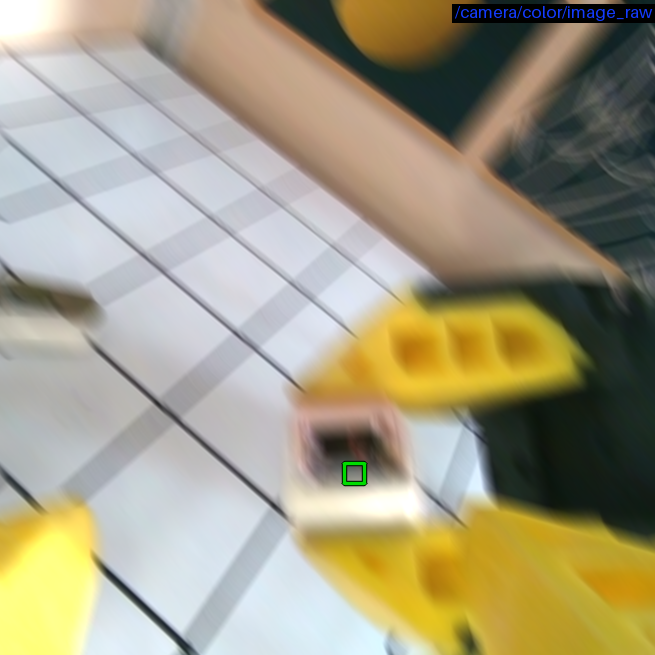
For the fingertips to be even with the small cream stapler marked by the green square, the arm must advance 1.9 centimeters.
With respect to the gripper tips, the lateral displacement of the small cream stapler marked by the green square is 1.6 centimeters to the right.
